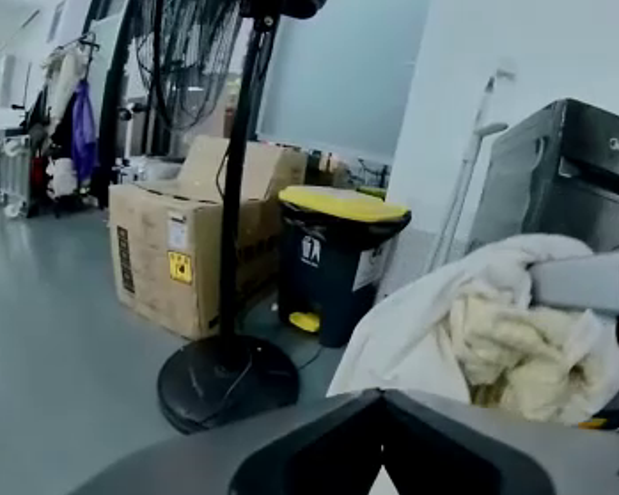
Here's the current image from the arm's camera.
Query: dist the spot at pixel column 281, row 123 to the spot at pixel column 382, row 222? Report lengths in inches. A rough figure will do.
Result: Approximately 43 inches
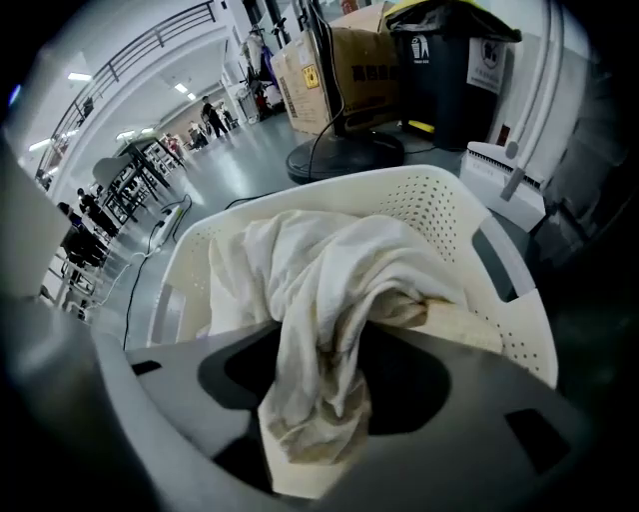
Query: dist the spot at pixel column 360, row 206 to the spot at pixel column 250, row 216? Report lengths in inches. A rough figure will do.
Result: Approximately 5 inches
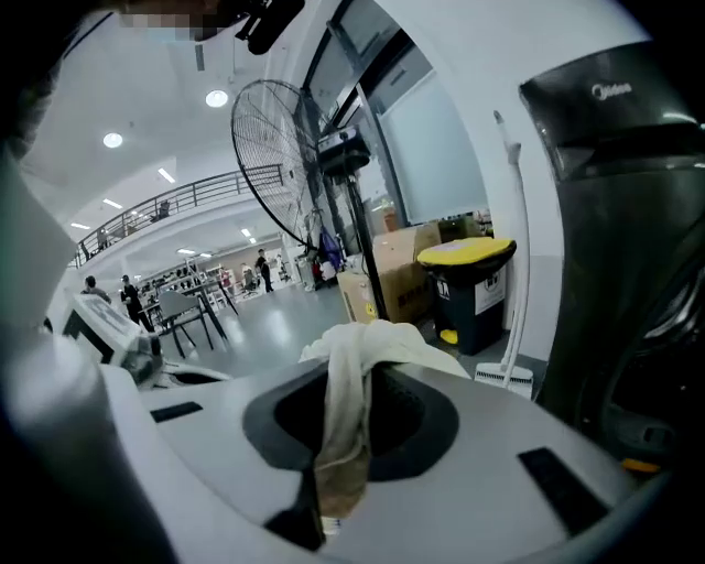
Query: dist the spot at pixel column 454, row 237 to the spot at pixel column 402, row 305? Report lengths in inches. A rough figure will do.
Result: Approximately 40 inches
